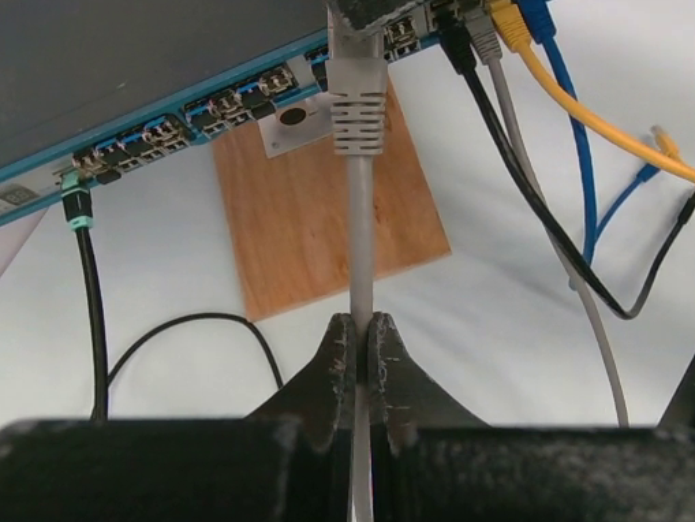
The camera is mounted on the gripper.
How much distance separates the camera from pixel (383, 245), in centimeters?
54.4 cm
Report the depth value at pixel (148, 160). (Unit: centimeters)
30.4 cm
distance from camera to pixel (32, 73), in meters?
0.299 m
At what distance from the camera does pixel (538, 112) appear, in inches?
21.2 in
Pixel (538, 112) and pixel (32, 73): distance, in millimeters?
445 mm
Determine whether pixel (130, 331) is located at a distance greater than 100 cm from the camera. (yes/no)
no
